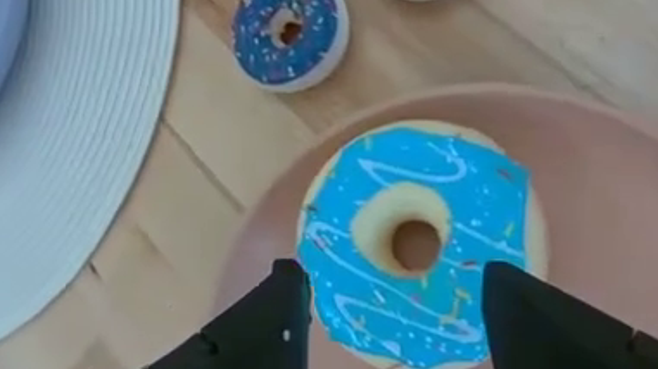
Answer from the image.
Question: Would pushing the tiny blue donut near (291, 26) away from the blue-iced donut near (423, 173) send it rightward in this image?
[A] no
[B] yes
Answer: [A] no

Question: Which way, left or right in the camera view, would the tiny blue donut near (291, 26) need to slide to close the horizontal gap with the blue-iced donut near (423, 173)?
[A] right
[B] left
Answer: [A] right

